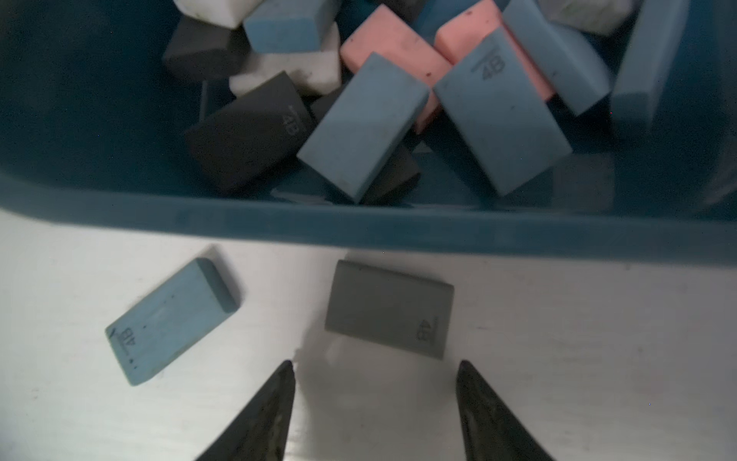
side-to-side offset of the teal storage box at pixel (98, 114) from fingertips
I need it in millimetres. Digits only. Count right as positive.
-84
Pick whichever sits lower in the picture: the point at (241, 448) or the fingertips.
the point at (241, 448)
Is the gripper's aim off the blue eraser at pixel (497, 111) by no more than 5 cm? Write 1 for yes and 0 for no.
0
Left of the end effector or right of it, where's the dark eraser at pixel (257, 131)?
left
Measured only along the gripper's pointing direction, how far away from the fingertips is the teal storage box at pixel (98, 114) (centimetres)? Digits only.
2.2
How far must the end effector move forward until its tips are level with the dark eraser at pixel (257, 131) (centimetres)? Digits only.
3.7
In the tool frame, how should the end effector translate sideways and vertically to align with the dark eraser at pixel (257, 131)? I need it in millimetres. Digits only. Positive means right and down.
(-43, -75)
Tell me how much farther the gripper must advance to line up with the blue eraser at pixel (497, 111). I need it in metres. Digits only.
0.028
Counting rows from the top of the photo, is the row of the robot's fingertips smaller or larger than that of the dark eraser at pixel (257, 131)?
larger
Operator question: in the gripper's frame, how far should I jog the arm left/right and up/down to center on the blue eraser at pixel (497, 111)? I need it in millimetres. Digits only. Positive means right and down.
(40, -82)
